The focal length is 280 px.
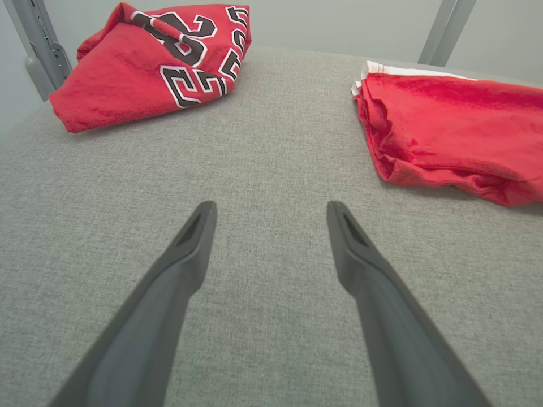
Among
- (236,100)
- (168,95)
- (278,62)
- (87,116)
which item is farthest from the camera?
(278,62)

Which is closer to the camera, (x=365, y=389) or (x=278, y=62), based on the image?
(x=365, y=389)

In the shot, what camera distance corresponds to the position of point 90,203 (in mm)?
181

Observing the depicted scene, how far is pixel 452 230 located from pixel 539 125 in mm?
129

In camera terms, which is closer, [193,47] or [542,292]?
[542,292]

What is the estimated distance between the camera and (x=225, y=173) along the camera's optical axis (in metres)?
0.203

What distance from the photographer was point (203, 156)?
214 mm

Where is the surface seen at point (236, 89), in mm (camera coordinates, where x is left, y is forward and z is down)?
(38, 289, -123)

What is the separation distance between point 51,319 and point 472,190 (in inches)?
10.74

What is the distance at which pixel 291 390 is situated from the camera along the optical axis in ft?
0.437

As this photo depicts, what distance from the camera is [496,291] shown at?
16.2 centimetres

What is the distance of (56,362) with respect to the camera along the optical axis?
13.0cm

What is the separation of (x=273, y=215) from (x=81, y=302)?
0.394ft

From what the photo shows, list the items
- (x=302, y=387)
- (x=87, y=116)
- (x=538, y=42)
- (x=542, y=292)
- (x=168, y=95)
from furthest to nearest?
(x=538, y=42) > (x=168, y=95) > (x=87, y=116) > (x=542, y=292) > (x=302, y=387)

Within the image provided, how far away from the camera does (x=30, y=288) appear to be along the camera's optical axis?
14.5cm

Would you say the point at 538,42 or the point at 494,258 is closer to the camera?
the point at 494,258

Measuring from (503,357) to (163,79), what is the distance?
30.1cm

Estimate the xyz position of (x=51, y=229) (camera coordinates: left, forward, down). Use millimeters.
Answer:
(139, 166, 17)

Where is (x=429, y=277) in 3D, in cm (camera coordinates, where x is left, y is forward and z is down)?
(-9.3, 16.5, 4.4)

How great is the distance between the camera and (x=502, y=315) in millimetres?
155

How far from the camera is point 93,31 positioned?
668 millimetres

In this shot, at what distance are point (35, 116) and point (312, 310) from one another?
0.313 m

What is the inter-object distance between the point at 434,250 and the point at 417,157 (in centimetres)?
6.8
